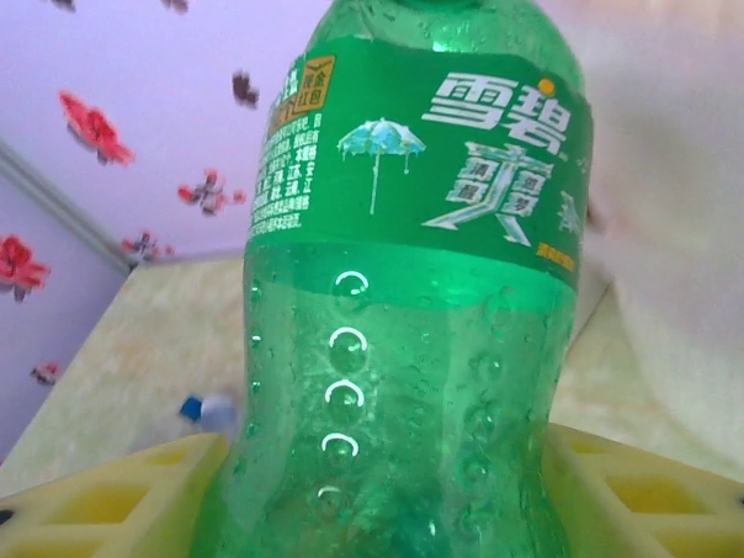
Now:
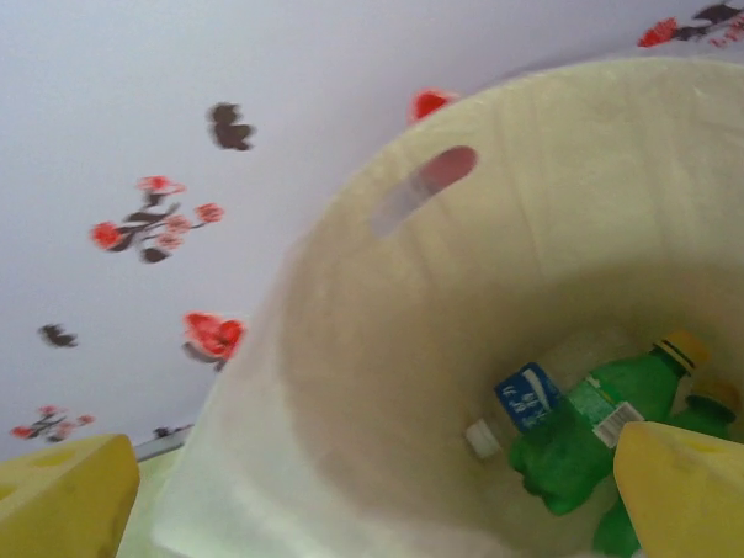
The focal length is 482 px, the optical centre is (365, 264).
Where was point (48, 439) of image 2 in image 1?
[203, 208]
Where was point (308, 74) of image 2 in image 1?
out of view
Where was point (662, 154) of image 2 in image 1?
out of view
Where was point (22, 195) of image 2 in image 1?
out of view
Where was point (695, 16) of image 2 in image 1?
out of view
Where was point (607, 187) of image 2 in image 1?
out of view
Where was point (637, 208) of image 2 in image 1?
out of view
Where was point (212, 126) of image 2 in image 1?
out of view
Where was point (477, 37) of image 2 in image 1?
out of view
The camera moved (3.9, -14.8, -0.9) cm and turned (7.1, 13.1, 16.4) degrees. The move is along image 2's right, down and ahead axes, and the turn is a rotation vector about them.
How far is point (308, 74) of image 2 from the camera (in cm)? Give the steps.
Match in image 1: out of view, so can't triangulate
Depth ≈ 34.7 cm
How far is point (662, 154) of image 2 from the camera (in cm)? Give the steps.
Match in image 1: out of view, so can't triangulate
Depth ≈ 27.7 cm
